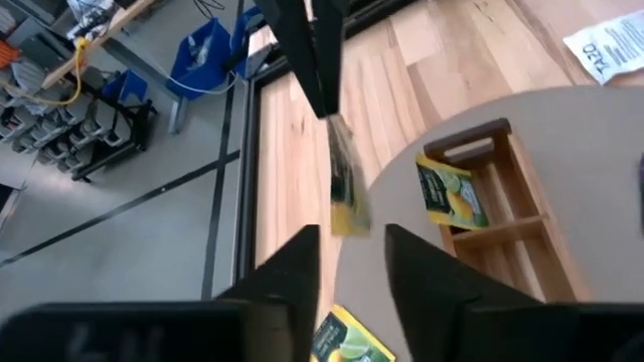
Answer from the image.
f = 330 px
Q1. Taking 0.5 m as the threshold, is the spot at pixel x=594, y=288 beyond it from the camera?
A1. No.

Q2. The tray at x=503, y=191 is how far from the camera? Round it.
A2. Around 0.29 m.

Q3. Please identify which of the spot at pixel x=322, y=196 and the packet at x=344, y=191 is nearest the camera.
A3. The packet at x=344, y=191.

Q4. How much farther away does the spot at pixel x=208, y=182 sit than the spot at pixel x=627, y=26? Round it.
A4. Around 1.71 m.

